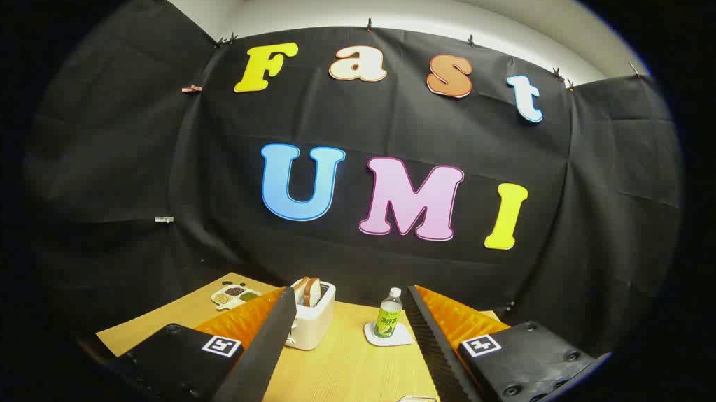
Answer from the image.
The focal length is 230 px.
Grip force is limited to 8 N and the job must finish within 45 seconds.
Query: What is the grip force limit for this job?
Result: The grip force limit is 8 N.
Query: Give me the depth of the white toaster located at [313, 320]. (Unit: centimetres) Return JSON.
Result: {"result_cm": 50.3}
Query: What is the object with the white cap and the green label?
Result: It is a plastic drink bottle.
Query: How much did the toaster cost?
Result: Can't tell from the photo.
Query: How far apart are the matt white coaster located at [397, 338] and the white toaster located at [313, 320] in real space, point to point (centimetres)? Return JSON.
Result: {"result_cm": 31.0}
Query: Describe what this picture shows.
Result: A two-fingered gripper reaches over a wooden table with a toaster and a bottle on it, in front of a black cloth with colourful letters spelling "Fast UMI".
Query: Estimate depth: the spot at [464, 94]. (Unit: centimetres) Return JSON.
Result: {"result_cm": 82.4}
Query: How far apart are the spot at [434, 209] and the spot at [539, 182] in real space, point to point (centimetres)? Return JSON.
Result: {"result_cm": 56.3}
